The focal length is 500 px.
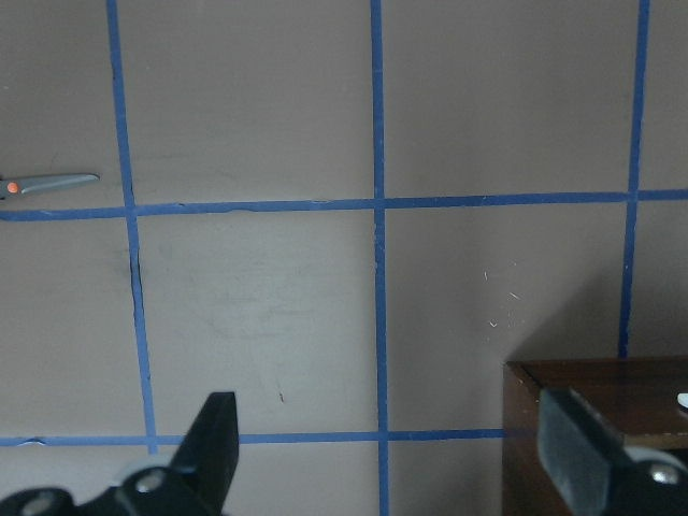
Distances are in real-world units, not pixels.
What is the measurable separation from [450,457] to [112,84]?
1.613 feet

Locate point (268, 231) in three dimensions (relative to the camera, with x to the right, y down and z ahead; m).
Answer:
(-0.078, -0.024, 0.482)

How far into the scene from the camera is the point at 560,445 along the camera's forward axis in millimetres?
133

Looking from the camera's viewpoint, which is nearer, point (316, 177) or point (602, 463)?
point (602, 463)

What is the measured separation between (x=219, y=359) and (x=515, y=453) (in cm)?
30.0

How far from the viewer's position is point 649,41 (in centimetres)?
45.2

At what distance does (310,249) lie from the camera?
19.01 inches

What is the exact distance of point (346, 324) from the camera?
1.609ft

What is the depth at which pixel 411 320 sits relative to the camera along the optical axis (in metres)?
0.49

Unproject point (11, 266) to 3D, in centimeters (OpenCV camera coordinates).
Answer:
(-33.5, 0.9, 49.3)

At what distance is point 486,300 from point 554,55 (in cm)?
23.6

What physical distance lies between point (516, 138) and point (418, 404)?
27.5 centimetres

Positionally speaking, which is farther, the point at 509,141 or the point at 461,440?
the point at 461,440

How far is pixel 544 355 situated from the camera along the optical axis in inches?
19.25

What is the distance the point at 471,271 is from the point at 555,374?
4.86 inches

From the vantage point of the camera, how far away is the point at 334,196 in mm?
476

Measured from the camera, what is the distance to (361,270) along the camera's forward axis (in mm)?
484

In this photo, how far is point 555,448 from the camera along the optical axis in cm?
13.6

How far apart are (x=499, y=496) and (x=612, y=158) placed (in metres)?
0.35

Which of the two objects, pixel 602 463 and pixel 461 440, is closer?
pixel 602 463

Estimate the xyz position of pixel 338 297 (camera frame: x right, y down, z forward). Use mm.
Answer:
(-11, 40, 487)
